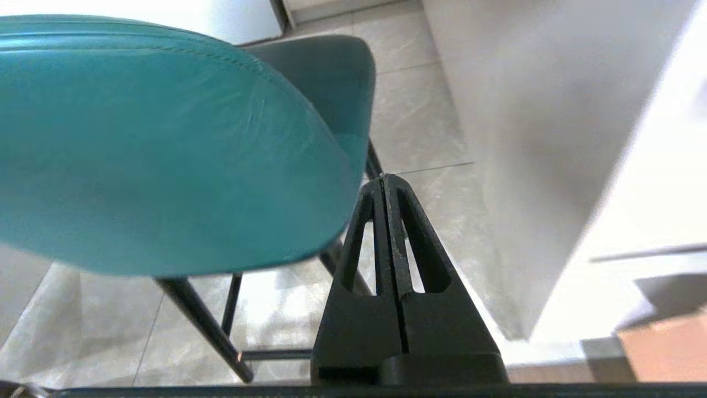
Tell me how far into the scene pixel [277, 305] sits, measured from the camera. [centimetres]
I'd estimate 95.2 centimetres.
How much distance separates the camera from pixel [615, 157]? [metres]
It's 0.280 metres away.
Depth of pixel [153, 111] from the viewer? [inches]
It's 8.0 inches away.
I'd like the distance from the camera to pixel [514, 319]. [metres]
I'd say 0.803 metres.
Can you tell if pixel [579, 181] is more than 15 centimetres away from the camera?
Yes
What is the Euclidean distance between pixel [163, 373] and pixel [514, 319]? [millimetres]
About 871 millimetres.
